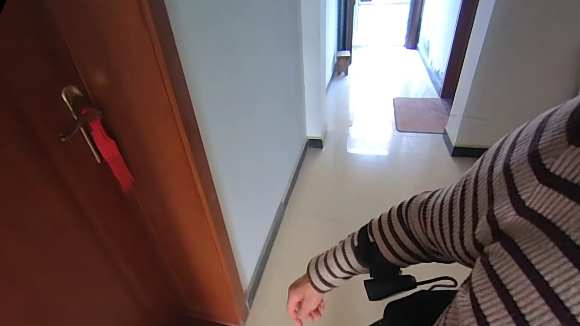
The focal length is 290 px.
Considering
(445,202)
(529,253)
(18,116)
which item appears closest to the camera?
(529,253)

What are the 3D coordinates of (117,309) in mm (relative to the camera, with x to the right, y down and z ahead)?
(-500, 424, 838)

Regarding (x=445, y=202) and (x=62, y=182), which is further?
(x=62, y=182)

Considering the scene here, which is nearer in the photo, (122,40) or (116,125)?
(122,40)

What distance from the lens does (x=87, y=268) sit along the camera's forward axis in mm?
752

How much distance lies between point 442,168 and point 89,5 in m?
2.07

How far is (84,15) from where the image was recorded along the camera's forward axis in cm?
56.6

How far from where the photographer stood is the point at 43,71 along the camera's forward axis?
594 millimetres

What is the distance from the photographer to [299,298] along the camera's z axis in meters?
0.51

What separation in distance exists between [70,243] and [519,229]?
2.848 feet

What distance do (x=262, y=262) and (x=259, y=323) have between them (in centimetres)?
28.5

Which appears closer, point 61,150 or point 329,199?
point 61,150

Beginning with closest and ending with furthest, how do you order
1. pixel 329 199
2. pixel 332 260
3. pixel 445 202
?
pixel 445 202
pixel 332 260
pixel 329 199

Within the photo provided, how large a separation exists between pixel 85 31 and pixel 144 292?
77.6 cm

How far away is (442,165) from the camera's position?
2.01 meters

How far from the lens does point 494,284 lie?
7.13 inches

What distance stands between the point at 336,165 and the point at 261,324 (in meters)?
1.28

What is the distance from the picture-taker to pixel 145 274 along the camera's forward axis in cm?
93.0

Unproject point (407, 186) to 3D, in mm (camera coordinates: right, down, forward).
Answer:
(818, 162, 2022)

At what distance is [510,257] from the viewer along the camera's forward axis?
0.17 metres

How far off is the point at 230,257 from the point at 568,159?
0.97 m

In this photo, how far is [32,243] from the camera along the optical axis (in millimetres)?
616

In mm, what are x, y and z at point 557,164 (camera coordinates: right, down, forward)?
(142, 1, 154)
